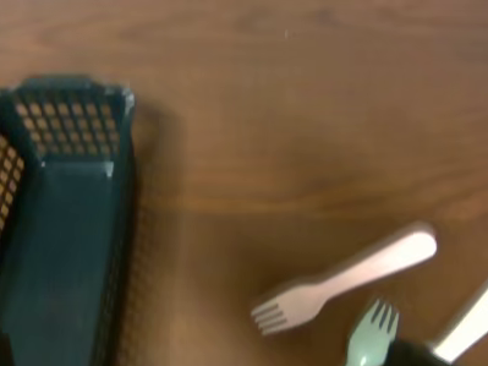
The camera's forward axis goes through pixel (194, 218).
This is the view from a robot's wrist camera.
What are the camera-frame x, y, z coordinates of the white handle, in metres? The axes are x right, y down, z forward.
(0.214, 0.067, 0.288)

